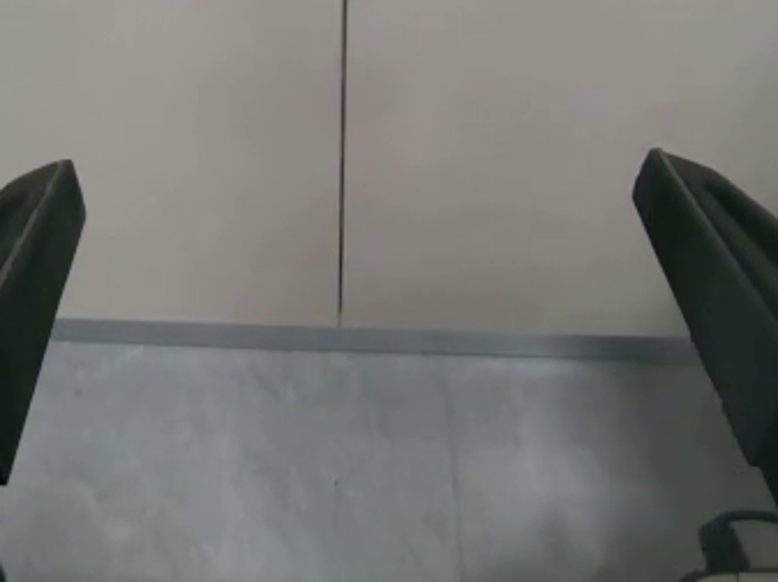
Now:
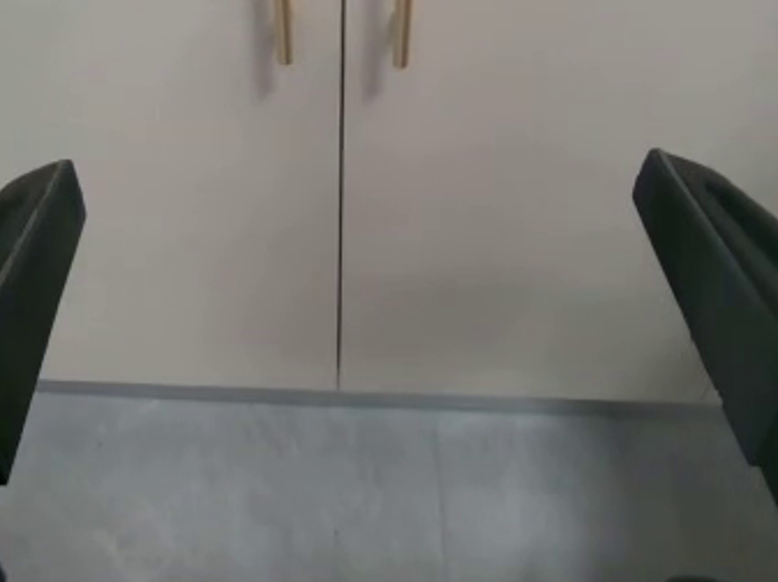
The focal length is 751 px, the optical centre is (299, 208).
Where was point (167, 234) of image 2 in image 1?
[148, 134]
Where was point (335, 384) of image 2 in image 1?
[336, 322]
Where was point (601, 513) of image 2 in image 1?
[627, 462]
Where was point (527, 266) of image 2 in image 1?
[551, 171]
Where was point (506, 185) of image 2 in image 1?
[530, 68]
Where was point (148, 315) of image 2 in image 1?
[129, 236]
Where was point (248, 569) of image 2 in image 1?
[240, 522]
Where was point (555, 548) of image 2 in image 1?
[578, 498]
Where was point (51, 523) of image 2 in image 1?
[24, 474]
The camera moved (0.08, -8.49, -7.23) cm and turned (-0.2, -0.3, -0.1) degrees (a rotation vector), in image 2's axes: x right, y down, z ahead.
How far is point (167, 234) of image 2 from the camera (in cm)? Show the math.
In image 1: (148, 134)
Lens distortion: small
Corrected for the turn = (148, 134) rotated by (0.2, 0.3, 0.1) degrees = (152, 131)
Shift in y = 131 - 234 = -103 px
Pixels from centre = 131 - 208 = -77 px
Depth = (focal length * move down - pixels from centre * move ahead) / shift = (751 * (-8.49) - (-77) * (-7.23)) / (-103) = (-6375.99 - 556.71) / (-103) = -6932.7 / (-103) = 67.3 cm
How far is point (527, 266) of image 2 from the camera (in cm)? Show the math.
In image 1: (551, 171)
Lens distortion: small
Corrected for the turn = (551, 171) rotated by (0.2, 0.3, 0.1) degrees = (555, 169)
Shift in y = 169 - 266 = -97 px
Pixels from centre = 169 - 208 = -39 px
Depth = (focal length * move down - pixels from centre * move ahead) / shift = (751 * (-8.49) - (-39) * (-7.23)) / (-97) = (-6375.99 - 281.97) / (-97) = -6657.96 / (-97) = 68.6 cm
